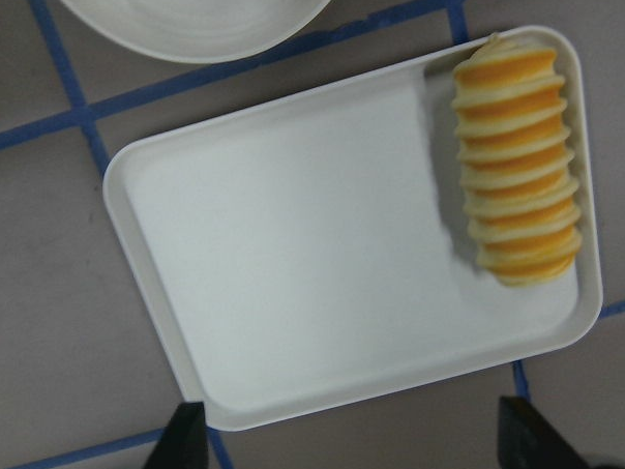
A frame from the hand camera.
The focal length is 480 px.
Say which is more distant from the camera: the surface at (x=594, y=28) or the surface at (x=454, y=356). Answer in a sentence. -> It's the surface at (x=454, y=356).
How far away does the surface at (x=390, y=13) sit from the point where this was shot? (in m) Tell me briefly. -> Approximately 0.292 m.
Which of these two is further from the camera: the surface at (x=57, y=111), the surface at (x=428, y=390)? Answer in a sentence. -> The surface at (x=428, y=390) is the more distant one.
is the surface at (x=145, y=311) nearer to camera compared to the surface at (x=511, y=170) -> No.
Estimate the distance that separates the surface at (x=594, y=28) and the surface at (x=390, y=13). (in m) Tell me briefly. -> Just about 0.128 m.
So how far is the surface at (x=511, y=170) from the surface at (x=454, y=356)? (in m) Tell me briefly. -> approx 0.151 m
